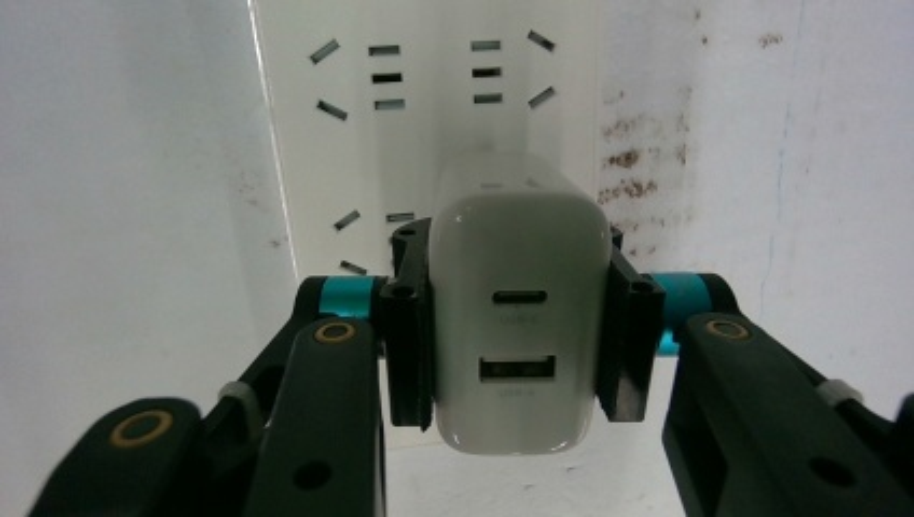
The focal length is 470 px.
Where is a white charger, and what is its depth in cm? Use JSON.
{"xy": [518, 238], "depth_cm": 8.0}
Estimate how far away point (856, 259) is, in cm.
18.5
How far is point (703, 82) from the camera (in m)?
0.155
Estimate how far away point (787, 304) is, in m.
0.187
